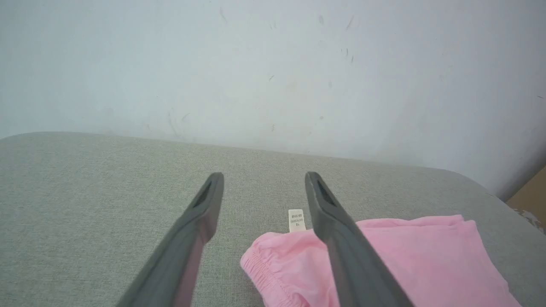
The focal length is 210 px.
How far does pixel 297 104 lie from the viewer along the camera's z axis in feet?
1.77

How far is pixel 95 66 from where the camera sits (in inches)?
17.41

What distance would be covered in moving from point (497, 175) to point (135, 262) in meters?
1.18

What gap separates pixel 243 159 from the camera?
0.39 m

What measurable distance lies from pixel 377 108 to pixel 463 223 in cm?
35.8

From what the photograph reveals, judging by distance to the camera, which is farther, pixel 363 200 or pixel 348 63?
pixel 348 63

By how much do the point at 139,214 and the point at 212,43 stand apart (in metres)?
0.36

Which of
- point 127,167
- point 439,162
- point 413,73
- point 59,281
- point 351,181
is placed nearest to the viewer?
point 59,281

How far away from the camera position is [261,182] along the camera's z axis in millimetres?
335

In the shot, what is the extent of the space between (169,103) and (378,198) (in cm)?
49.3

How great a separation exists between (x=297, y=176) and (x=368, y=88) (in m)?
0.33

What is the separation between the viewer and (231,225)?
252mm

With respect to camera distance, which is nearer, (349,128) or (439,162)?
(349,128)

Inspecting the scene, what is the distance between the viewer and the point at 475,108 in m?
0.60

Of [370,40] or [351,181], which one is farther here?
[370,40]

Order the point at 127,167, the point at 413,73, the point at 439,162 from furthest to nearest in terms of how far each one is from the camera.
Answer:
1. the point at 439,162
2. the point at 413,73
3. the point at 127,167

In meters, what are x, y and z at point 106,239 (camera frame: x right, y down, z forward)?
(-0.174, 0.098, 0.213)

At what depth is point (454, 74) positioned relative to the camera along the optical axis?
1.752 feet

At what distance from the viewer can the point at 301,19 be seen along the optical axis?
43.4 centimetres

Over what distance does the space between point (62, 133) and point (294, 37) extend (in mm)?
502

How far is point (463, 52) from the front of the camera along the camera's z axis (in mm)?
503

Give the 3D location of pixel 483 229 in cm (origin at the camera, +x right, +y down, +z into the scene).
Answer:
(35.4, 14.1, 33.4)

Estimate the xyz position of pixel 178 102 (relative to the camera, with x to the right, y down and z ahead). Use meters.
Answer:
(-0.229, -0.106, 0.506)
